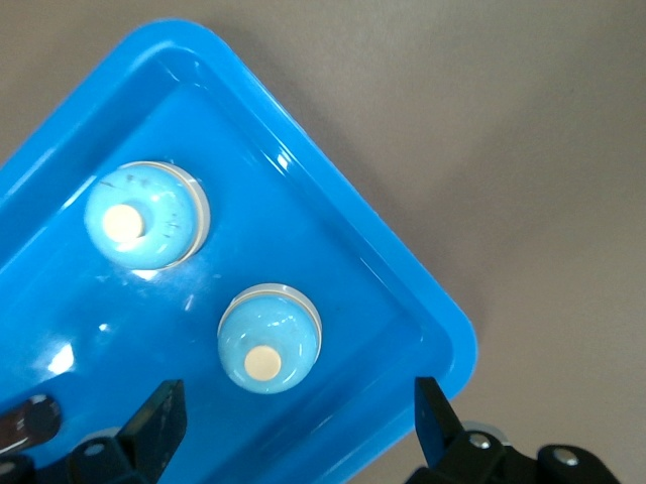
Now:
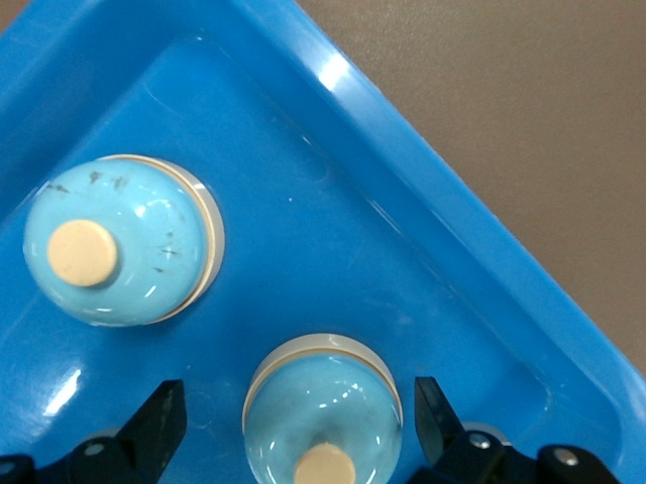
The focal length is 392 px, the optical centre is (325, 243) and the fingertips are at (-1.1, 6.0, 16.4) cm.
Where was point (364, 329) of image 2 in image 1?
[304, 283]
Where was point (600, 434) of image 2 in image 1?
[443, 353]
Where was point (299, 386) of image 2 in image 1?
[254, 313]
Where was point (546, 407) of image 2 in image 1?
[420, 338]
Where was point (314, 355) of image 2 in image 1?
[268, 295]
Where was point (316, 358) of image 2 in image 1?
[269, 297]
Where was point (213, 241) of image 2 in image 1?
[202, 218]
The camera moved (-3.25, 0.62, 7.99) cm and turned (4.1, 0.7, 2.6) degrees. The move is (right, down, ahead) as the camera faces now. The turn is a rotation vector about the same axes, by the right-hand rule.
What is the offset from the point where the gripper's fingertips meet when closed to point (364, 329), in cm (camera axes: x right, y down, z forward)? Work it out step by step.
Same point in image 1: (304, 283)
Lens distortion: small
Without the rotation = (304, 283) rotated by (-4.1, -0.7, -2.6) degrees = (301, 313)
Parallax in x = 301 - 364 = -63 px
Pixels from centre = 301 - 325 = -24 px
Depth = (focal length · move right - pixels from centre · move ahead) / parallax = (392 · (-3.25) - (-24) · 7.99) / (-63) = (-1274 - (-191.76)) / (-63) = -1082.24 / (-63) = 17.2 cm
Right of the camera = (x - centre x) · depth / focal length = (364 - 325) · 17.2 / 392 = 1.7 cm
Down from the camera = (y - centre y) · depth / focal length = (329 - 243) · 17.2 / 392 = 3.8 cm
From the fingertips = (right, down, depth) - fingertips = (1.7, 3.8, 17.2) - (-1.1, 6.0, 16.4) = (2.8, -2.2, 0.8) cm
Between the fingers? no
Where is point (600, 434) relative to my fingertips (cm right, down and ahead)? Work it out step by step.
Same point in image 1: (443, 353)
Lens distortion: small
Without the rotation = (443, 353) rotated by (-4.1, -0.7, -2.6) degrees = (446, 378)
Parallax in x = 446 - 600 = -154 px
Pixels from centre = 446 - 325 = 121 px
Depth = (focal length · move right - pixels from centre · move ahead) / parallax = (392 · (-3.25) - 121 · 7.99) / (-154) = (-1274 - 966.79) / (-154) = -2240.79 / (-154) = 14.6 cm
Right of the camera = (x - centre x) · depth / focal length = (600 - 325) · 14.6 / 392 = 10.2 cm
Down from the camera = (y - centre y) · depth / focal length = (434 - 243) · 14.6 / 392 = 7.1 cm
From the fingertips = (right, down, depth) - fingertips = (10.2, 7.1, 14.6) - (-1.1, 6.0, 16.4) = (11.3, 1.1, -1.8) cm
Between the fingers? no
